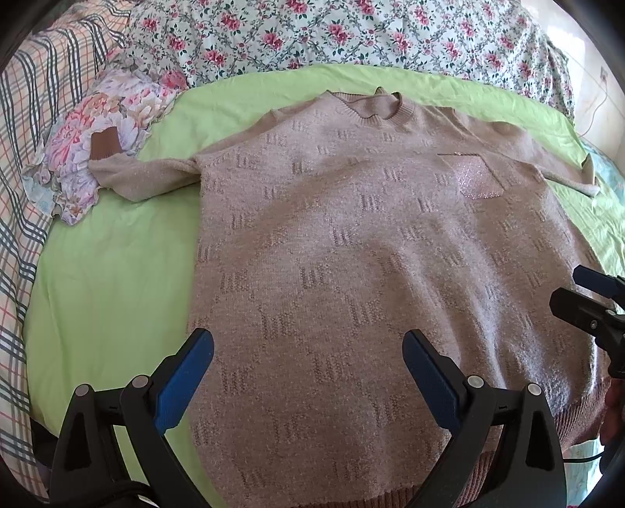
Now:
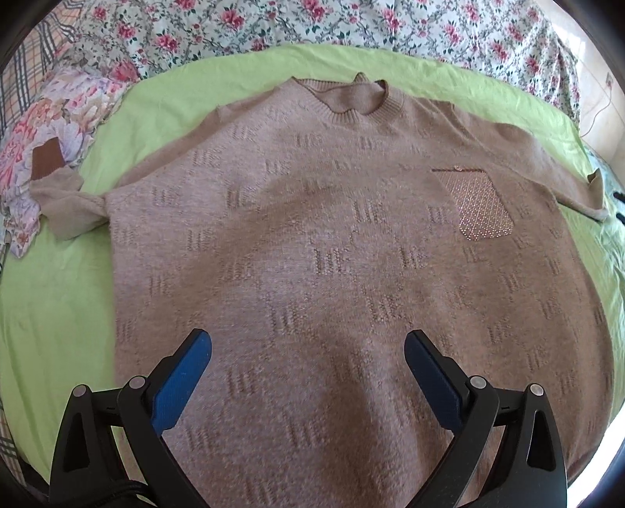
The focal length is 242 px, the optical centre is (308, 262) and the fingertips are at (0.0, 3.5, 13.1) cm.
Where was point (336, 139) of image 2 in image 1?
[366, 134]
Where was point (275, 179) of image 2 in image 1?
[325, 158]
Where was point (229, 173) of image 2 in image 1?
[292, 151]
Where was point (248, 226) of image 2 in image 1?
[309, 184]
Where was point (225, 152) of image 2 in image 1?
[289, 137]
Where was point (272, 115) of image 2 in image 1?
[318, 116]
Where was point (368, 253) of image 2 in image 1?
[395, 200]
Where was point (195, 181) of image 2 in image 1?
[268, 154]
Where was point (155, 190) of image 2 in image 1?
[238, 156]
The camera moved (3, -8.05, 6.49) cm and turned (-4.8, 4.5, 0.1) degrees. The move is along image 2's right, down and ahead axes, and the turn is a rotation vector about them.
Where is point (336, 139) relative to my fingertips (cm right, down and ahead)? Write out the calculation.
In image 1: (366, 134)
Lens distortion: too large to triangulate
Depth by eye ≈ 24.0 cm
Right of the camera ≈ 3.0 cm
Down from the camera ≈ -13.5 cm
From the fingertips = (right, down, depth) − fingertips = (3.0, -13.5, 24.0) − (0.0, 3.5, 13.1) = (3.0, -17.0, 10.9) cm
Between the fingers? no
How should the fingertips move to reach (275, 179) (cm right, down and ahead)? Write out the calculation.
In image 1: (325, 158)
Lens distortion: too large to triangulate
Depth by eye ≈ 20.7 cm
Right of the camera ≈ -3.0 cm
Down from the camera ≈ -7.4 cm
From the fingertips = (right, down, depth) − fingertips = (-3.0, -7.4, 20.7) − (0.0, 3.5, 13.1) = (-3.0, -10.9, 7.6) cm
Between the fingers? no
